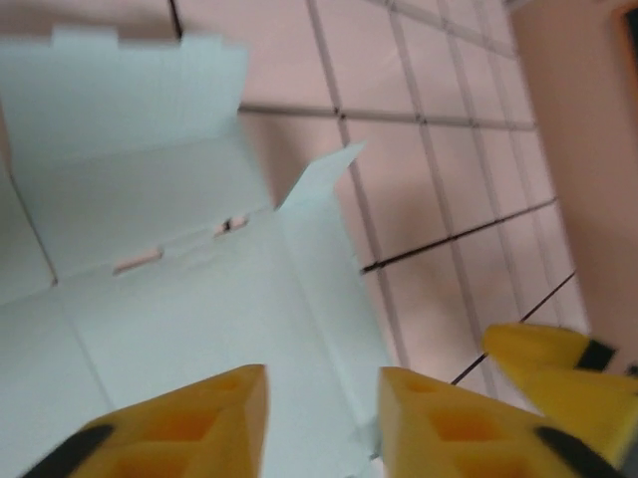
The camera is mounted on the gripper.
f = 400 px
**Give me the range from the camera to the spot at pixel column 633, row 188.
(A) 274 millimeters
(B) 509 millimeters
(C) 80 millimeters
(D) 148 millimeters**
B

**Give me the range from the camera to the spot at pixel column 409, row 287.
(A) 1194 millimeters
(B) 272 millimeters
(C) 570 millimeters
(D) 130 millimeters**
B

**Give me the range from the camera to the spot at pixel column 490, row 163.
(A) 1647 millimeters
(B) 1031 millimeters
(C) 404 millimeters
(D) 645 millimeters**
C

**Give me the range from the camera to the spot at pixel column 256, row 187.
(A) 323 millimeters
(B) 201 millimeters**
B

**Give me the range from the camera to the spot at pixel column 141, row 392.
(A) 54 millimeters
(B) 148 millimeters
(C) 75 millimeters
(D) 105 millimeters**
B

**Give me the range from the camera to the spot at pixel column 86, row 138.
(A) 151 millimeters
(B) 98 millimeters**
A

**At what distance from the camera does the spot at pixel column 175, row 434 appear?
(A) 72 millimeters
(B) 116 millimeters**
A

